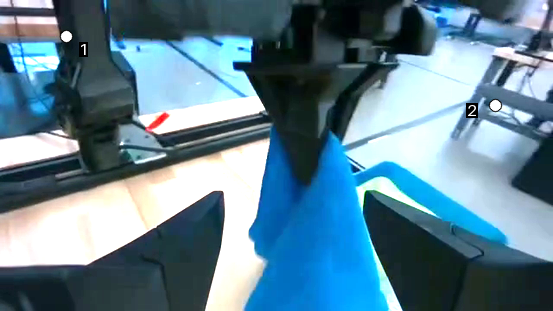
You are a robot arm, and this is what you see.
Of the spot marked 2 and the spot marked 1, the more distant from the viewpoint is the spot marked 2.
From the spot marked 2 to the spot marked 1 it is 3.24 metres.
